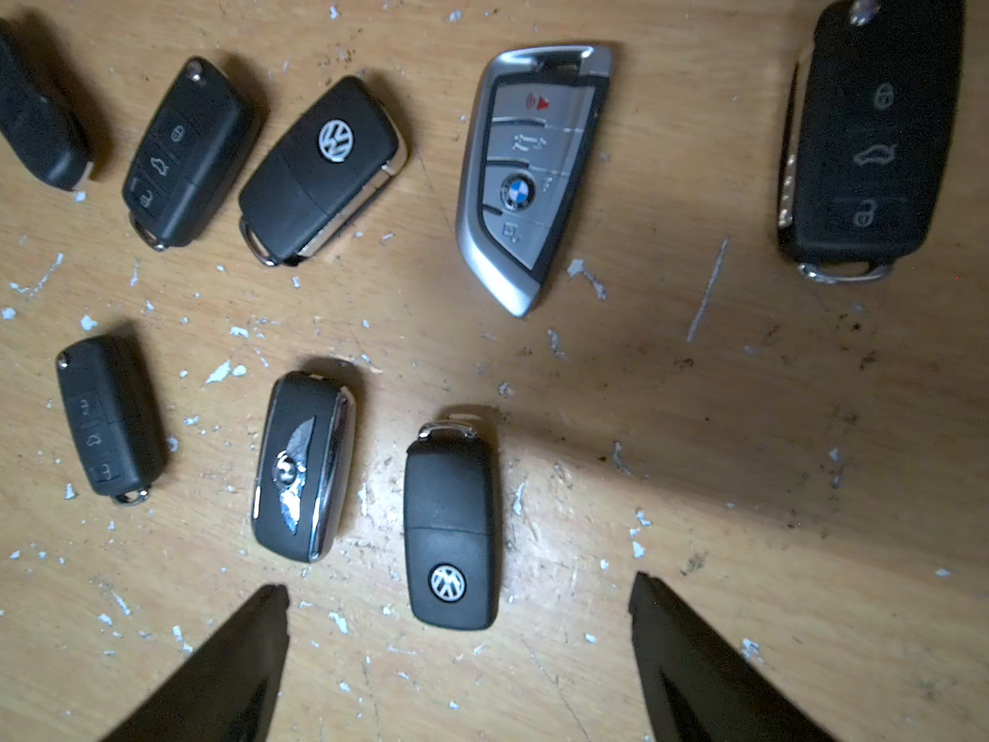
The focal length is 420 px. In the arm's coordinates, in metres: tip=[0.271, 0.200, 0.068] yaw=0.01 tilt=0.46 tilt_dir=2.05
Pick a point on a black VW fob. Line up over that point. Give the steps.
Black VW fob: pixel (449, 532)
Where the gripper would land: (481, 522)
Error right in the image ≈ -0.011 m
Error up in the image ≈ -0.004 m
Image right, in the arm's axes = (cos(yaw), sin(yaw)) = (cos(0.01), sin(0.01)) = (1.000, 0.010)
Image up, in the arm's axes = (-sin(yaw), cos(yaw)) = (-0.010, 1.000)
Move = error right * image right + error up * image up = -0.011 * (1.000, 0.010) + (-0.004) * (-0.010, 1.000) = (-0.011, -0.004) m
Target = tip + move = (0.271, 0.200) + (-0.011, -0.004) = (0.260, 0.196) m
Distance to move = sqrt((-0.011)^2 + (-0.004)^2) = 0.012 m
Lined up to begin with (within 0.02 m)? 0.012 < 0.02, so yes
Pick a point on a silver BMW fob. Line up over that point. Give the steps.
Silver BMW fob: pixel (530, 173)
Where the gripper would land: (481, 522)
Error right in the image ≈ 0.014 m
Error up in the image ≈ 0.105 m
Image right, in the arm's axes = (cos(yaw), sin(yaw)) = (cos(0.01), sin(0.01)) = (1.000, 0.010)
Image up, in the arm's axes = (-sin(yaw), cos(yaw)) = (-0.010, 1.000)
Move = error right * image right + error up * image up = 0.014 * (1.000, 0.010) + 0.105 * (-0.010, 1.000) = (0.013, 0.105) m
Target = tip + move = (0.271, 0.200) + (0.013, 0.105) = (0.284, 0.305) m
Distance to move = sqrt(0.013^2 + 0.105^2) = 0.106 m
Lined up to begin with (within 0.02 m)? 0.106 >= 0.02, so no
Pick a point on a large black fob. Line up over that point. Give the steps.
Large black fob: pixel (870, 134)
Where the gripper would land: (481, 522)
Error right in the image ≈ 0.101 m
Error up in the image ≈ 0.107 m
Image right, in the arm's axes = (cos(yaw), sin(yaw)) = (cos(0.01), sin(0.01)) = (1.000, 0.010)
Image up, in the arm's axes = (-sin(yaw), cos(yaw)) = (-0.010, 1.000)
Move = error right * image right + error up * image up = 0.101 * (1.000, 0.010) + 0.107 * (-0.010, 1.000) = (0.100, 0.108) m
Target = tip + move = (0.271, 0.200) + (0.100, 0.108) = (0.371, 0.308) m
Distance to move = sqrt(0.100^2 + 0.108^2) = 0.147 m
Lined up to begin with (within 0.02 m)? 0.147 >= 0.02, so no
